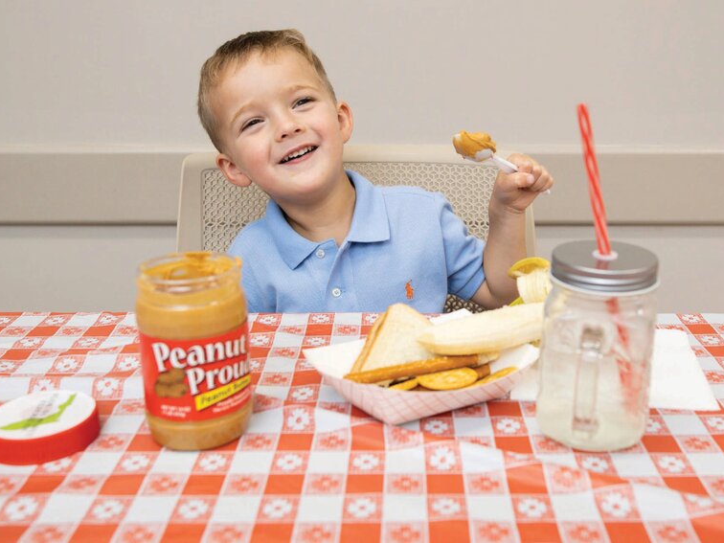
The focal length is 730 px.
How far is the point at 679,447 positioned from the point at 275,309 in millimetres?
783

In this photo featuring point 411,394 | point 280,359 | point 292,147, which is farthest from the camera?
point 292,147

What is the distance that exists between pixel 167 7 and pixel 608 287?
1497mm

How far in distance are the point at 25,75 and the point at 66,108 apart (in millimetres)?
126

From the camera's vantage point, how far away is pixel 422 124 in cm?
181

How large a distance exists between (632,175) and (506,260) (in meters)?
0.76

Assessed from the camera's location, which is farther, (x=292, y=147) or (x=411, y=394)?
(x=292, y=147)

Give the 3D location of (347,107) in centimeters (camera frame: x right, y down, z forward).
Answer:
(-3, -30, 133)

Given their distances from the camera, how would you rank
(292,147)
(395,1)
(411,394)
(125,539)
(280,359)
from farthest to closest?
(395,1), (292,147), (280,359), (411,394), (125,539)

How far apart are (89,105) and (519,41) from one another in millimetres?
1076

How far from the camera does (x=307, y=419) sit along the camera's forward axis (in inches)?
28.0

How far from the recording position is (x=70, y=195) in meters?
1.86

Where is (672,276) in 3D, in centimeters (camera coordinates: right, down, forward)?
(84, 1, 197)

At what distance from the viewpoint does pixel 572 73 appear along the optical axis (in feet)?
5.82

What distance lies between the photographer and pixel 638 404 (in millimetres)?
645

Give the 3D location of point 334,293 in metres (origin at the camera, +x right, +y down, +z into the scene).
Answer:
(-0.05, 0.04, 1.24)

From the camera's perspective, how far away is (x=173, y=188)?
6.06 ft

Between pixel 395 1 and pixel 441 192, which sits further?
pixel 395 1

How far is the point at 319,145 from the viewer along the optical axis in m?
1.20

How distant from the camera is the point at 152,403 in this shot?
644 millimetres

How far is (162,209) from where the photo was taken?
6.12ft

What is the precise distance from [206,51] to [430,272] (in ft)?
2.90

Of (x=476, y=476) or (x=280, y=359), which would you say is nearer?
(x=476, y=476)
